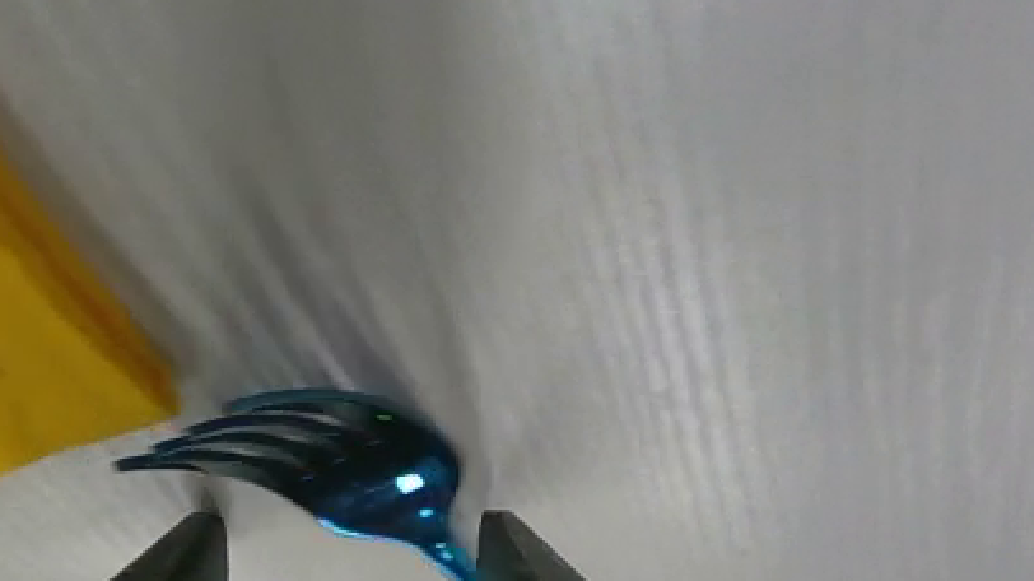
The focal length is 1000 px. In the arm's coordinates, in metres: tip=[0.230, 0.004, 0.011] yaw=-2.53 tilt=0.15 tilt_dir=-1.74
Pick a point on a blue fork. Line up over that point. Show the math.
Blue fork: at (370, 482)
Where the gripper would land: (349, 528)
Offset right in the image: about 0.003 m
Offset up in the image: about 0.013 m
Image right, in the arm's axes = (cos(yaw), sin(yaw)) = (cos(-2.53), sin(-2.53)) = (-0.819, -0.574)
Image up, in the arm's axes = (-sin(yaw), cos(yaw)) = (0.574, -0.819)
Move = offset right * image right + offset up * image up = 0.003 * (-0.819, -0.574) + 0.013 * (0.574, -0.819) = (0.005, -0.012) m
Goal = tip + move = (0.230, 0.004) + (0.005, -0.012) = (0.235, -0.008) m
Distance to move = sqrt(0.005^2 + (-0.012)^2) = 0.013 m
Lined up before the move (within 0.02 m)? 0.013 < 0.02, so yes
